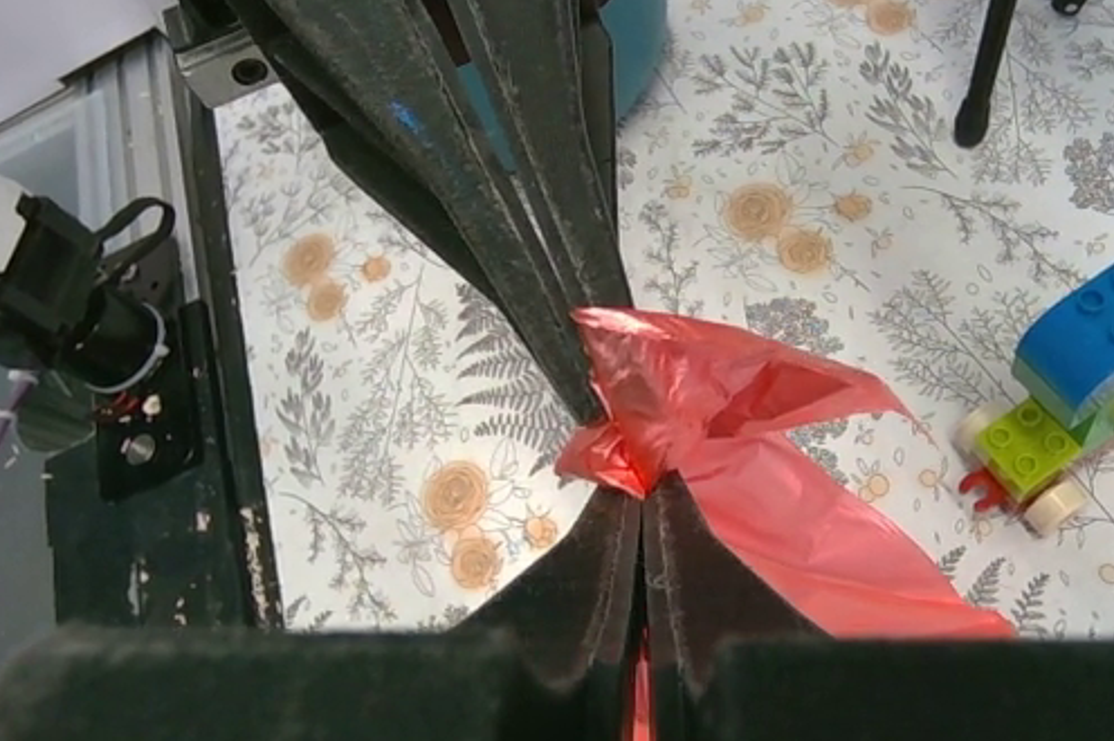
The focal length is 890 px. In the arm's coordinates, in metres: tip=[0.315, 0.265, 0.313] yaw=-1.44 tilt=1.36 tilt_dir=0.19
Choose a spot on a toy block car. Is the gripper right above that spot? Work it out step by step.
Toy block car: pixel (1108, 360)
Where the gripper would land: (644, 482)
Gap right in the image ~ 0.125 m
Gap up in the image ~ 0.093 m
Image right, in the arm's axes = (cos(yaw), sin(yaw)) = (cos(-1.44), sin(-1.44)) = (0.130, -0.991)
Image up, in the arm's axes = (-sin(yaw), cos(yaw)) = (0.991, 0.130)
Move = gap right * image right + gap up * image up = 0.125 * (0.130, -0.991) + 0.093 * (0.991, 0.130) = (0.108, -0.112) m
New position = tip + move = (0.315, 0.265) + (0.108, -0.112) = (0.423, 0.153) m
Length of the move = sqrt(0.108**2 + (-0.112)**2) = 0.156 m
Lined up (within 0.02 m)? 0.156 >= 0.02, so no
